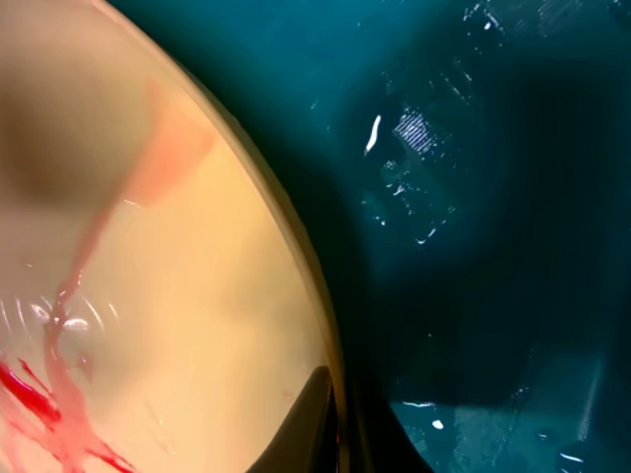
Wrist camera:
Input: the depth at the spot at pixel (410,276), in metres? Round it.
Output: approximately 0.09 metres
Input: Where along the depth axis is the spot at pixel (306,183), counting from the camera, in metres? Round it.
Output: approximately 0.09 metres
Input: Estimate how far from the lens the spot at pixel (405,340) is. Measure in metres. Round it.
Output: approximately 0.09 metres
Input: Measure how far the spot at pixel (405,340) and the spot at pixel (618,281) are from each other. Measure in metres. Round it.
Output: approximately 0.04 metres
Input: The spot at pixel (230,138) is how far from the camera, in metres? Round it.
Output: approximately 0.10 metres
